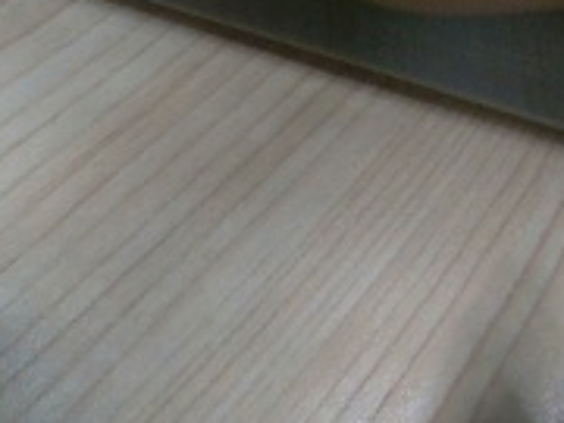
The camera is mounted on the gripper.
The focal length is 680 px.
(1) What is the true 3D distance from the spot at pixel (487, 374) to the spot at pixel (198, 92)?
A) 18.4 cm
B) 7.0 cm
C) 11.3 cm
Solution: B)
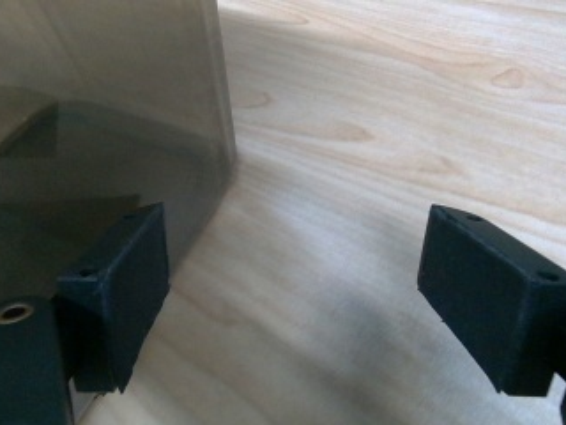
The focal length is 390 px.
(2) What is the true 3D distance from the spot at pixel (131, 238) to the spot at pixel (306, 91)?
A) 23.6 cm
B) 12.8 cm
Solution: B)
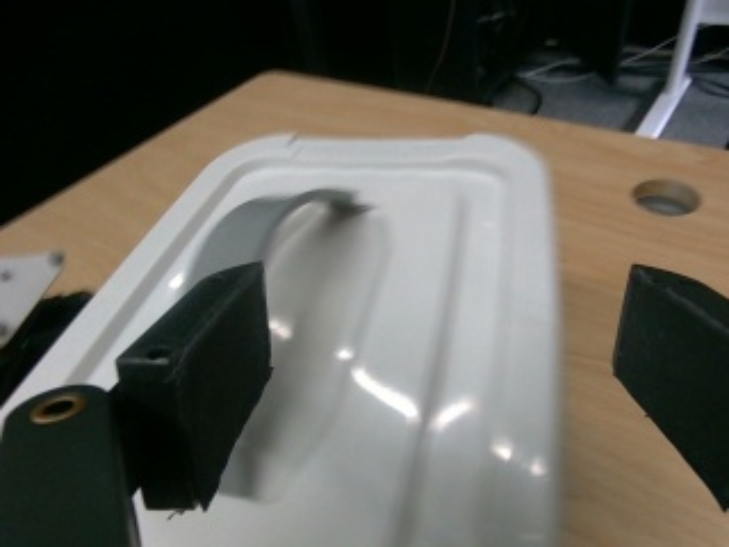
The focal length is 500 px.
(3) What is the true 3D distance from the spot at pixel (698, 76) to the spot at pixel (705, 459)?
A) 20.9 cm
B) 215.1 cm
C) 45.5 cm
D) 98.9 cm
Solution: B)
